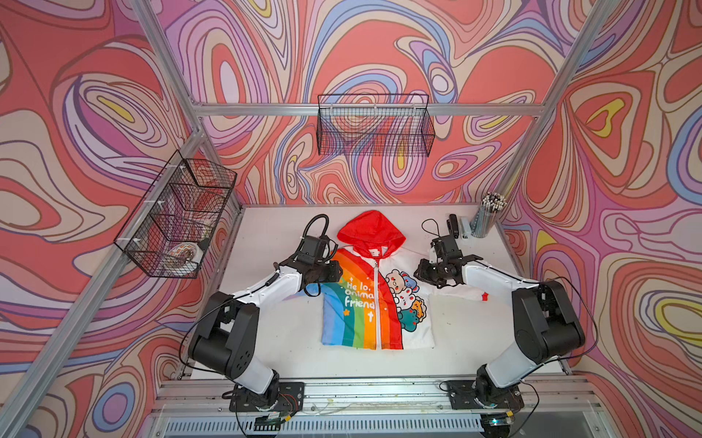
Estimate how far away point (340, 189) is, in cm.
120.9
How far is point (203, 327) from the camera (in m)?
0.461
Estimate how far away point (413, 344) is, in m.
0.831
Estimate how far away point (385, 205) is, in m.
1.260
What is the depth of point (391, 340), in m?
0.849
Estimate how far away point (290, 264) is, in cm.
66.1
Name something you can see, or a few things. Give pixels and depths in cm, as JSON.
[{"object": "black stapler", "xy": [453, 227], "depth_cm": 110.1}, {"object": "round item in left basket", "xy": [182, 254], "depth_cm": 74.8}, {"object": "metal cup of pencils", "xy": [482, 221], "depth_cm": 104.6}]
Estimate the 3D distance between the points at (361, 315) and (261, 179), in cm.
71.0
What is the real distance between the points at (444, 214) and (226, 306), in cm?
96.9
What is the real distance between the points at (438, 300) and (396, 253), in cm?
22.7
